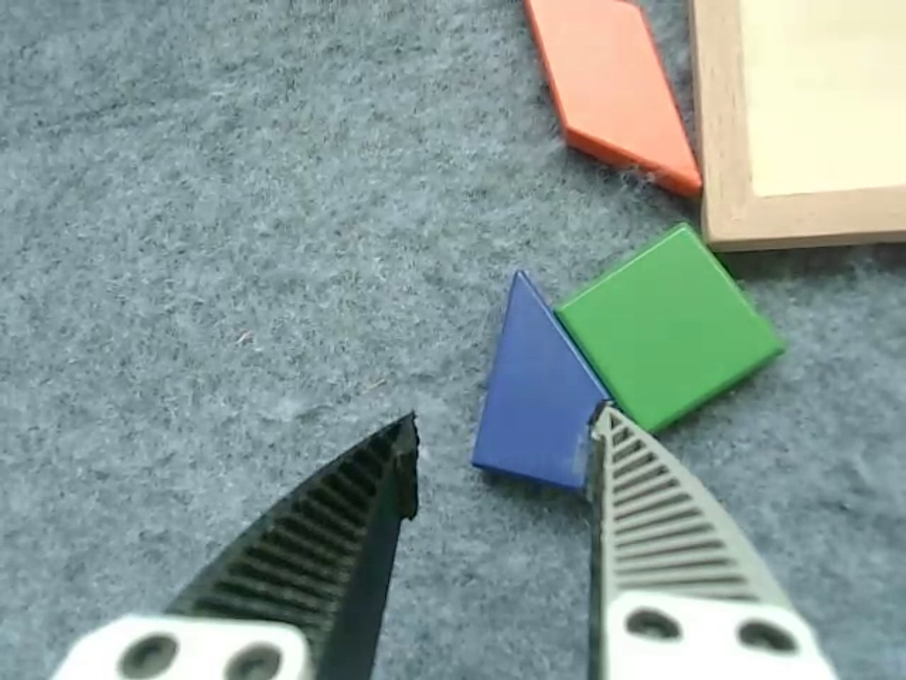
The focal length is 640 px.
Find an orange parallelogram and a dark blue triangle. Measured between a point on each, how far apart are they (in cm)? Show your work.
Orange parallelogram: at (610, 88), depth ≈ 15.0 cm
Dark blue triangle: at (535, 390), depth ≈ 14.2 cm
Offset across the image ≈ 7.2 cm
Depth offset = 15.0 - 14.2 = 0.8 cm
Distance = √(offset across the image² + depth offset²) = √(7.2² + 0.8²) = 7.2 cm
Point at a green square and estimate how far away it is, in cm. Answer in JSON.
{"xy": [666, 329], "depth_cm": 13.7}
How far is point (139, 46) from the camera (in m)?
0.20
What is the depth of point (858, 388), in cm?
13.5
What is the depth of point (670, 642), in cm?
7.2
